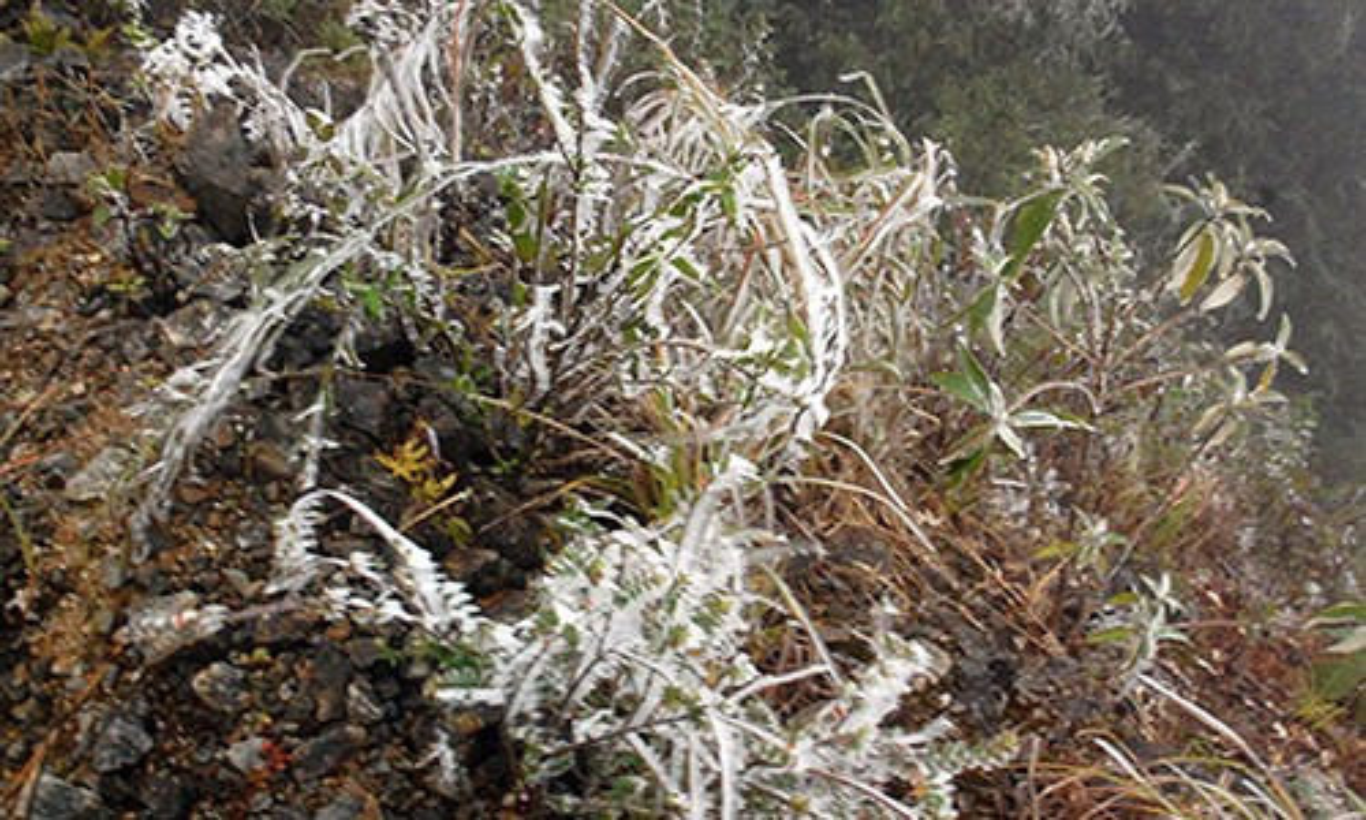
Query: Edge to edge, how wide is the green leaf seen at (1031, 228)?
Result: 0.03 metres.
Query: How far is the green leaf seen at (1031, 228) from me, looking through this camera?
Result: 1.78 metres.
